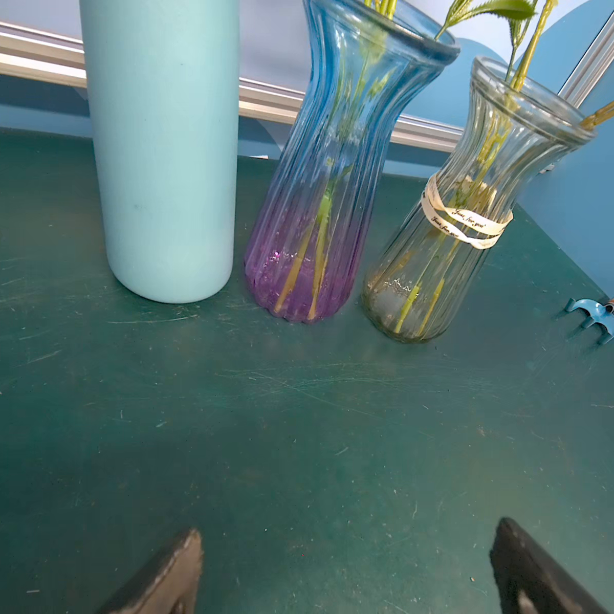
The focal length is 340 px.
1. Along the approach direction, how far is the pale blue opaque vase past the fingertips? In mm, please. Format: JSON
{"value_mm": 155}
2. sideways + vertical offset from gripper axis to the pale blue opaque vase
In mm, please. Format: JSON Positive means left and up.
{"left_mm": 106, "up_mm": 80}
